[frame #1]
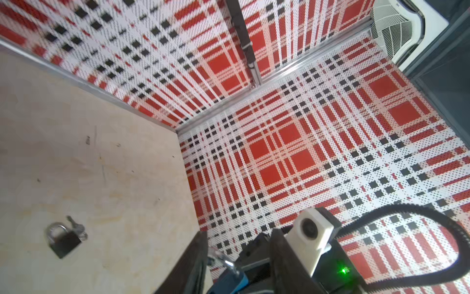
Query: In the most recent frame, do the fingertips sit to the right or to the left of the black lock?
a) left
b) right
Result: b)
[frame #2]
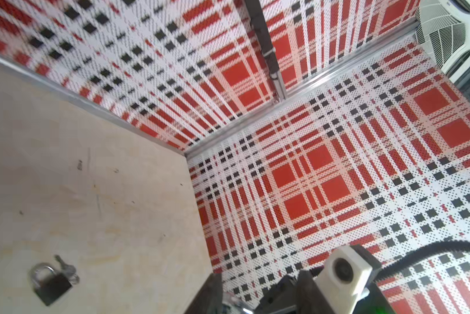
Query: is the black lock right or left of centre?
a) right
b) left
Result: b)
